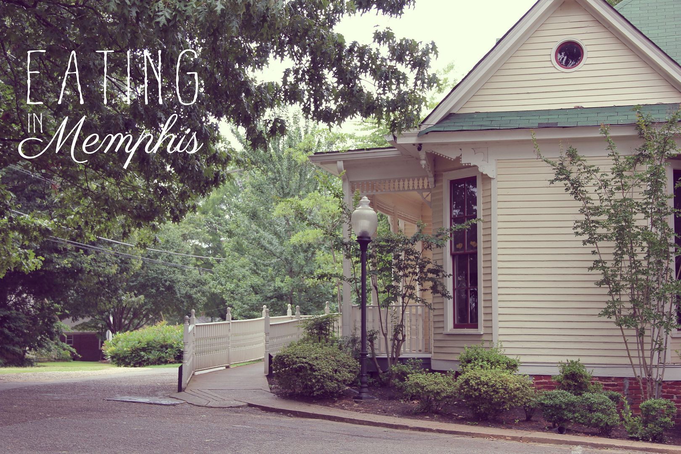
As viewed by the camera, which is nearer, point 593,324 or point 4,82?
point 593,324

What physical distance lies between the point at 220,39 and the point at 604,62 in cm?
701

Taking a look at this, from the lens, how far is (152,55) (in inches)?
445

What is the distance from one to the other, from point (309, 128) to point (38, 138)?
62.3 ft

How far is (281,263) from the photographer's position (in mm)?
30672

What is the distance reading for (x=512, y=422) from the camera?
10.1 metres

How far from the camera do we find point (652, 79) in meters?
12.5

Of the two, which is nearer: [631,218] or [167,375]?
[631,218]

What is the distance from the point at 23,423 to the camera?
31.8 feet

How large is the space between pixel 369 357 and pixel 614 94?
21.8ft

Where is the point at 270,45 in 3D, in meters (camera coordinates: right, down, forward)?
(-1.09, -2.84, 10.86)

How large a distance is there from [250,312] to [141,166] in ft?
66.1

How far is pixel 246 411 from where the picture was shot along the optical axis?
11117 mm

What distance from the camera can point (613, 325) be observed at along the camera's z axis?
1154 centimetres

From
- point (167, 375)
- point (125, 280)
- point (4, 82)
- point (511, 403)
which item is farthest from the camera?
point (125, 280)

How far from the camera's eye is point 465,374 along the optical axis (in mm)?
10328

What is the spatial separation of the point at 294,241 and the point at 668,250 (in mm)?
19023

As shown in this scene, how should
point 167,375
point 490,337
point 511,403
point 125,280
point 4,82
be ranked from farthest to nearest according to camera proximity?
point 125,280 → point 167,375 → point 4,82 → point 490,337 → point 511,403

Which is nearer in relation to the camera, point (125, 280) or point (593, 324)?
point (593, 324)

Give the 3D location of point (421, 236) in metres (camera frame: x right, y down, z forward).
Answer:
(1.40, 0.16, 12.03)

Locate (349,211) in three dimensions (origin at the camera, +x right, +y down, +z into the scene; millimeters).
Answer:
(181, -294, 13312)

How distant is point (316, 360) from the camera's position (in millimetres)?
11734

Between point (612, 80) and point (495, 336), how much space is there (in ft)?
16.9
